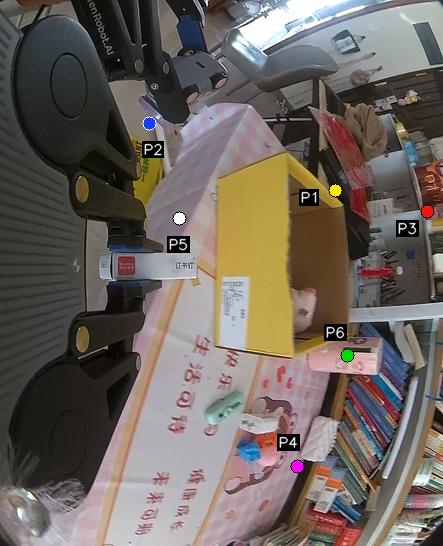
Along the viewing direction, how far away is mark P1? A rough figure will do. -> 693 mm
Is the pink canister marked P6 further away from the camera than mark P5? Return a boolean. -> True
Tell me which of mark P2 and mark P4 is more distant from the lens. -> Mark P2
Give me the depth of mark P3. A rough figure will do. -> 707 mm
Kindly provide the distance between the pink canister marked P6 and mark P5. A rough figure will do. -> 426 mm
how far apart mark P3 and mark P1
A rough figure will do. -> 451 mm
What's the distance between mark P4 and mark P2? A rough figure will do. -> 1550 mm
